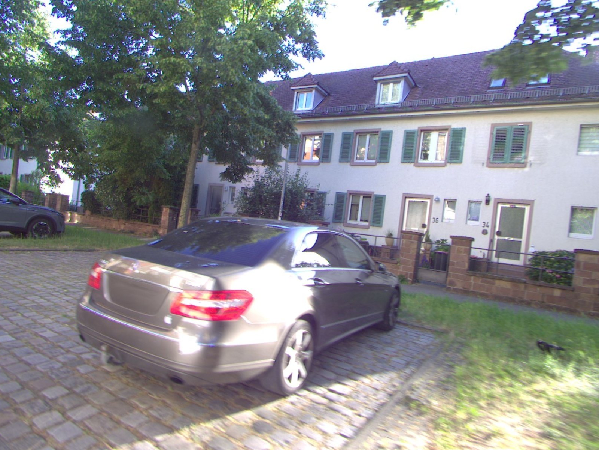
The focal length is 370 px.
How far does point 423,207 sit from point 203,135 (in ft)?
30.5

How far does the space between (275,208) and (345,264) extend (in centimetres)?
1090

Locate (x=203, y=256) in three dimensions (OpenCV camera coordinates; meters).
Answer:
(-0.82, 0.26, 3.14)

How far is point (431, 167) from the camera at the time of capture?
1513 cm

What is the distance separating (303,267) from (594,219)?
1324 cm

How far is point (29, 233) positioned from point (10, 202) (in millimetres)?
1010

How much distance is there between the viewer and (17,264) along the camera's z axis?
756 cm

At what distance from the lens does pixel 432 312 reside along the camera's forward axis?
695cm

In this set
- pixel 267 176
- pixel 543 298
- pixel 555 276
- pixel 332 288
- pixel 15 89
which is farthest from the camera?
pixel 267 176

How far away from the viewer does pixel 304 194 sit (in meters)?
14.7

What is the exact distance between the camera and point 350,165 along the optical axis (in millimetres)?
17069

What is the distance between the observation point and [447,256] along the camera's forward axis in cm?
1319

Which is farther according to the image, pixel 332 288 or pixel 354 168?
pixel 354 168

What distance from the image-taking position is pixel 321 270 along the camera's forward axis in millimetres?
3649

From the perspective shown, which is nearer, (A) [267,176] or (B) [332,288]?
(B) [332,288]

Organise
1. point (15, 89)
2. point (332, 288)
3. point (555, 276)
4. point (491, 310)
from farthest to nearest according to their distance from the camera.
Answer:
1. point (555, 276)
2. point (15, 89)
3. point (491, 310)
4. point (332, 288)

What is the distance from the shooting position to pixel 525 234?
43.5 ft

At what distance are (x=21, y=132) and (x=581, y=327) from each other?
22923mm

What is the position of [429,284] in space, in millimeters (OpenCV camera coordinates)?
(4035, 1774, 11329)

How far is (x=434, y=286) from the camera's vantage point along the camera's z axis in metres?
11.1

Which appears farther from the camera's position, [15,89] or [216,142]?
[216,142]

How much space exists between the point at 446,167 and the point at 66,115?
17653 millimetres

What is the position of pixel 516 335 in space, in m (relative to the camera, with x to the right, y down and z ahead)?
(3.33, 1.62, 5.58)
